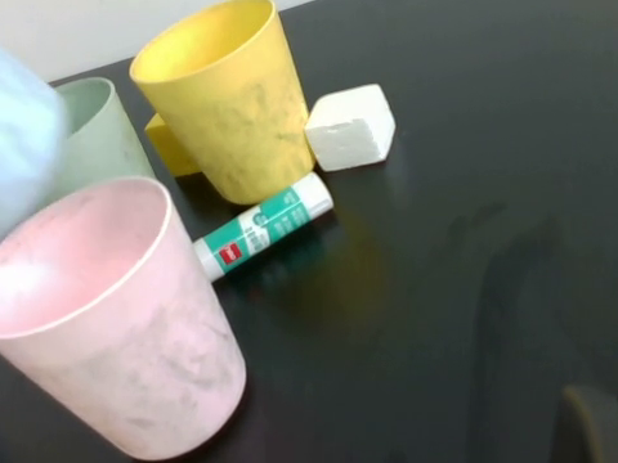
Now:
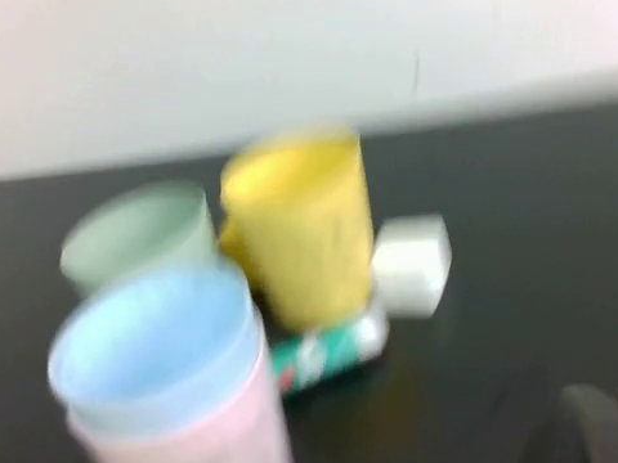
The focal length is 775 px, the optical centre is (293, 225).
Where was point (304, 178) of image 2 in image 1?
[223, 44]
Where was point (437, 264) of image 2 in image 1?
[381, 112]
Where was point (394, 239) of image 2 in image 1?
[331, 97]
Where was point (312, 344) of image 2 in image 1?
[251, 214]
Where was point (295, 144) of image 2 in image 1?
[208, 8]
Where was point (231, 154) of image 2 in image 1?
hidden
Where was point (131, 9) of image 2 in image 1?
out of view
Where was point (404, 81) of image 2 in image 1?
out of view
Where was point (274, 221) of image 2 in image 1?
[187, 90]
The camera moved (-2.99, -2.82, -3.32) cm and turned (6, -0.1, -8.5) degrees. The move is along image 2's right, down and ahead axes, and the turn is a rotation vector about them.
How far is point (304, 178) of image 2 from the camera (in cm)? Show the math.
Same point in image 1: (223, 44)
Lens distortion: small
Corrected for the turn = (223, 44) rotated by (-6, 0.1, 8.5) degrees = (247, 120)
Parallax in y = 120 - 178 = -58 px
Pixels from centre = 120 - 225 = -105 px
Depth = (focal length * move down - pixels from centre * move ahead) / parallax = (775 * (-2.82) - (-105) * (-3.32)) / (-58) = (-2185.5 - 348.6) / (-58) = -2534.1 / (-58) = 43.7 cm
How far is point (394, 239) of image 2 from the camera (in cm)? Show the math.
Same point in image 1: (331, 97)
Lens distortion: small
Corrected for the turn = (331, 97) rotated by (-6, 0.1, 8.5) degrees = (344, 186)
Parallax in y = 186 - 239 = -53 px
Pixels from centre = 186 - 225 = -39 px
Depth = (focal length * move down - pixels from centre * move ahead) / parallax = (775 * (-2.82) - (-39) * (-3.32)) / (-53) = (-2185.5 - 129.48) / (-53) = -2314.98 / (-53) = 43.7 cm
